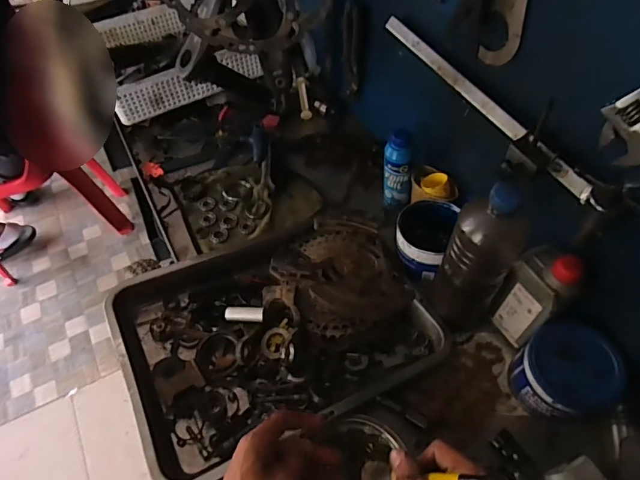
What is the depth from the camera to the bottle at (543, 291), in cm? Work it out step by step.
Edges: (495, 327), (575, 254)
Real size across the view ≈ 13.7 cm
Size in pixels = √((575 − 495)² + (327 − 254)²) = 108 px
Focal length ≈ 460 px
Depth = focal length × real size ÷ size in pixels = 460 × 13.7 ÷ 108 = 58.4 cm
